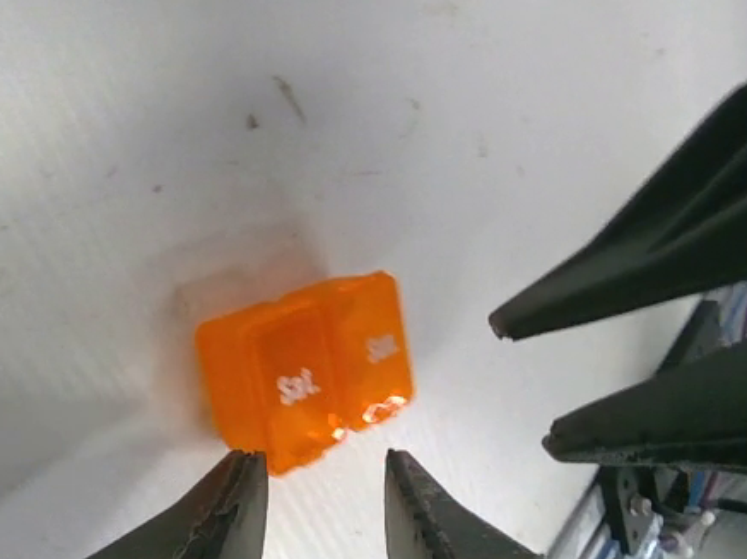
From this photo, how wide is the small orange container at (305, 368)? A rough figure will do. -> 4 cm.
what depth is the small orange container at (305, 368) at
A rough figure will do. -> 17 cm.
